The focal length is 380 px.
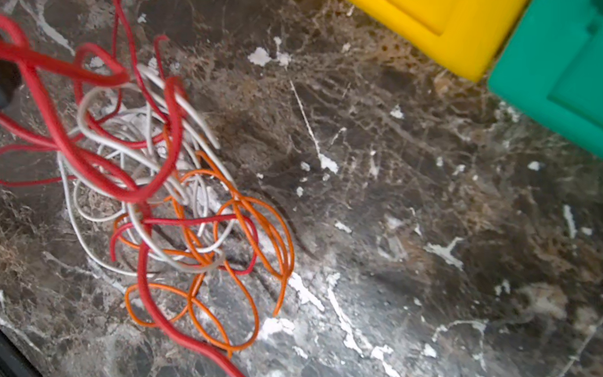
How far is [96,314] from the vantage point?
0.218 metres

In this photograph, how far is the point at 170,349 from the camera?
19.7 centimetres

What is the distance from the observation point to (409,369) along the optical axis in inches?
5.87

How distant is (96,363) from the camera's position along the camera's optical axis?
0.219m

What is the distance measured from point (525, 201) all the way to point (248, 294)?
0.121 m

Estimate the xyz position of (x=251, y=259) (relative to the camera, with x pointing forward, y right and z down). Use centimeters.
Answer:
(17.7, -2.3, 3.1)

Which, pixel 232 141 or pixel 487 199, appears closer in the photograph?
pixel 487 199

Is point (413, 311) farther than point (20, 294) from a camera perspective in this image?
No

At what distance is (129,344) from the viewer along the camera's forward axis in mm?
208

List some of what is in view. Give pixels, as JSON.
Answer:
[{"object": "cables", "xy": [168, 191]}]

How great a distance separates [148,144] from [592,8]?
173 mm

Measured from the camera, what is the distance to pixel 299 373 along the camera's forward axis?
16.8 centimetres

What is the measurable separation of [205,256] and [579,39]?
0.161 metres

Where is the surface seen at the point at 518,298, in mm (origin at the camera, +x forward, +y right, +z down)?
(134, 78, 37)

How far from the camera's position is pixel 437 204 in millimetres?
145

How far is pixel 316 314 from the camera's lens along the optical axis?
16.5 cm

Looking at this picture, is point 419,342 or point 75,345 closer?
point 419,342

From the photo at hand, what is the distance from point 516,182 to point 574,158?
19 mm
